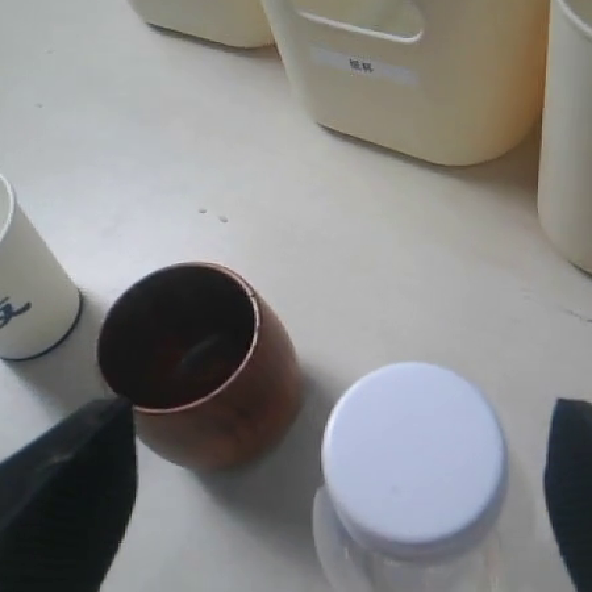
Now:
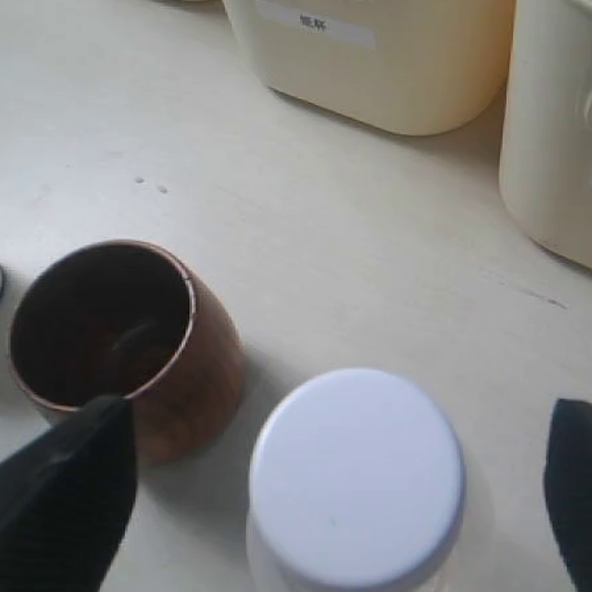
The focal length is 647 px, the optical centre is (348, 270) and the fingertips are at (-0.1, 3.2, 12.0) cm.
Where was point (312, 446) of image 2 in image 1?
[377, 426]
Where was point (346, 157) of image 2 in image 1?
[391, 186]
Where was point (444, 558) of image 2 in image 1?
[491, 523]
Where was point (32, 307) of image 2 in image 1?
[117, 321]
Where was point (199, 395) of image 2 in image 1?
[262, 402]
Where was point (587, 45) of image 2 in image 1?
out of view
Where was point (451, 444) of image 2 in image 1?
[495, 427]
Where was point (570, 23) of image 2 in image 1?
out of view
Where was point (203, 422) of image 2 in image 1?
[264, 429]
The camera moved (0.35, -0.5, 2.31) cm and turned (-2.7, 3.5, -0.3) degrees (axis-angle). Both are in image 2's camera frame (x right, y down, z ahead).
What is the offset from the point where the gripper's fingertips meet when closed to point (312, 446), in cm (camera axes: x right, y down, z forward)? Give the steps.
Same point in image 1: (377, 426)
Lens distortion: small
Without the rotation = (377, 426) rotated by (2.7, -3.5, 0.3) degrees = (337, 394)
Shift in y = 394 - 446 = -52 px
Pixels from centre = 394 - 270 = 124 px
Depth = (focal length * move down - pixels from centre * move ahead) / shift = (647 * (-0.5) - 124 * 2.31) / (-52) = (-323.5 - 286.44) / (-52) = -609.94 / (-52) = 11.7 cm
Right of the camera = (x - centre x) * depth / focal length = (312 - 348) * 11.7 / 647 = -0.7 cm
Down from the camera = (y - centre y) * depth / focal length = (446 - 270) * 11.7 / 647 = 3.2 cm
Offset = (right, down, depth) - fingertips = (-0.7, 3.2, 11.7) - (-0.1, 3.2, 12.0) = (-0.6, 0.0, -0.3) cm
Between the fingers? yes
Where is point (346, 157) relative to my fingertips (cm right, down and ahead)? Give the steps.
Same point in image 1: (391, 186)
Lens distortion: small
Without the rotation = (391, 186) rotated by (2.7, -3.5, 0.3) degrees = (352, 155)
Shift in x = 352 - 346 = 6 px, too small to triangulate
Estimated depth: about 35.7 cm
Right of the camera = (x - centre x) * depth / focal length = (346 - 348) * 35.7 / 647 = -0.1 cm
Down from the camera = (y - centre y) * depth / focal length = (157 - 270) * 35.7 / 647 = -6.2 cm
Offset = (right, down, depth) - fingertips = (-0.1, -6.2, 35.7) - (-0.1, 3.2, 12.0) = (0.0, -9.4, 23.7) cm
Between the fingers? no
